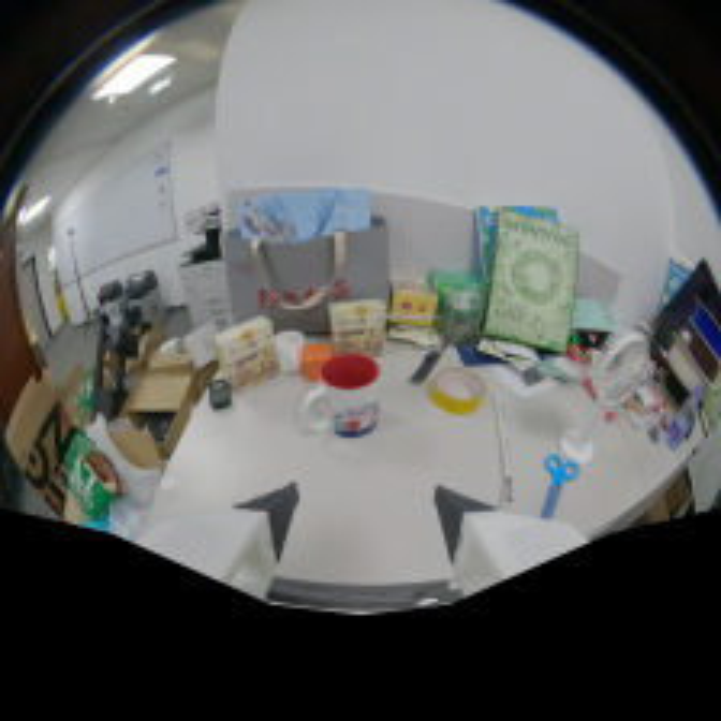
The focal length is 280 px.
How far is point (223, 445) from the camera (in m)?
0.38
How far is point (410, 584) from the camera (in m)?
0.22
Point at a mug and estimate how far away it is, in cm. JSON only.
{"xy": [346, 394], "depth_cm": 34.2}
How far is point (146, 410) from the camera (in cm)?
117.4
